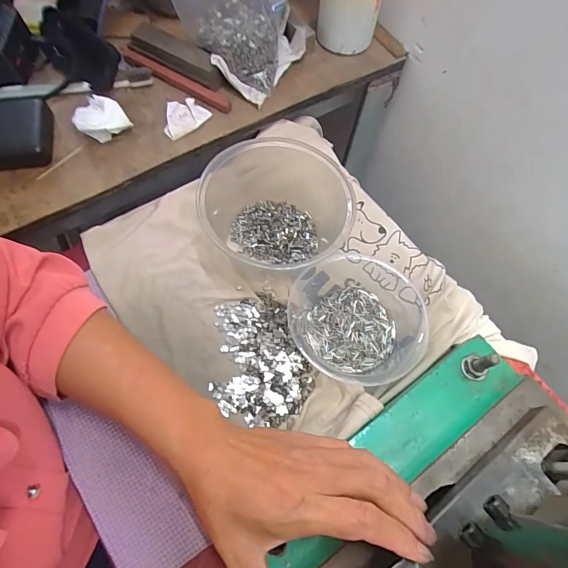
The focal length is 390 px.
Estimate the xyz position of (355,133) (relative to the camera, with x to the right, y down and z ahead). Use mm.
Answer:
(112, -235, 614)

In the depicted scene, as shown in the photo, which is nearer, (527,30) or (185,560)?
(185,560)

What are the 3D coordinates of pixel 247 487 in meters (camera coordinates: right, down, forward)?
(-0.021, 0.119, 0.231)

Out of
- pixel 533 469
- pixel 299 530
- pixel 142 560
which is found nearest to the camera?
pixel 299 530

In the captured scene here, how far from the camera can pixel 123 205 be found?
1.488 ft

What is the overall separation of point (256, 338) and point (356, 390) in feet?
0.34

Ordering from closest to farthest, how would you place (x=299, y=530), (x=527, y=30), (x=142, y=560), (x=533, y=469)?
(x=299, y=530) < (x=533, y=469) < (x=142, y=560) < (x=527, y=30)

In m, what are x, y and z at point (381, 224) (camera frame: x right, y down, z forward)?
(0.111, -0.068, 0.447)

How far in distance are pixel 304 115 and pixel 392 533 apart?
455mm

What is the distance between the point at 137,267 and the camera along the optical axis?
1.310ft

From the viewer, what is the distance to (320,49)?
502 millimetres

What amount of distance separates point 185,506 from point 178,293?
189 mm

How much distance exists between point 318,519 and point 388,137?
54.1 centimetres

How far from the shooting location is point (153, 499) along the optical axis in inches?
12.73

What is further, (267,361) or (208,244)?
(208,244)

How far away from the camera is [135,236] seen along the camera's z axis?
41.2cm

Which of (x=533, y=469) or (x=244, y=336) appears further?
(x=244, y=336)

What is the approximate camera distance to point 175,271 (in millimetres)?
400

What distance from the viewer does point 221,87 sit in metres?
0.45

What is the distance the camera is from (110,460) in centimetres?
33.3

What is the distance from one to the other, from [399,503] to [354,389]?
13.1 centimetres

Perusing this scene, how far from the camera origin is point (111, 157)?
1.370ft

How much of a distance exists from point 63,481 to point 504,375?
0.37 metres
